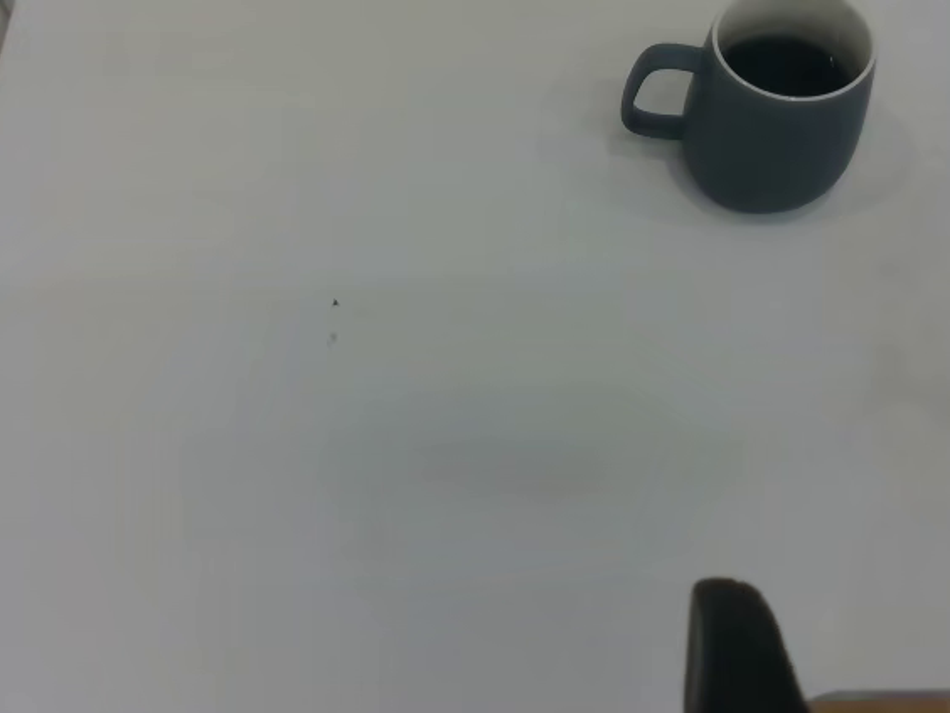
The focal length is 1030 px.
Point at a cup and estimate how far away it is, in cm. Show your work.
Pixel: (777, 108)
Opposite edges: (622, 107), (868, 107)
Size in the image = 868 − 622 = 246 px
Actual size ≈ 12.7 cm
Depth = focal length × actual size ÷ size in the image = 1030 × 12.7 ÷ 246 = 53.2 cm
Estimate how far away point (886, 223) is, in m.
0.56
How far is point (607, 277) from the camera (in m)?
0.55
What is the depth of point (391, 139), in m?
0.59
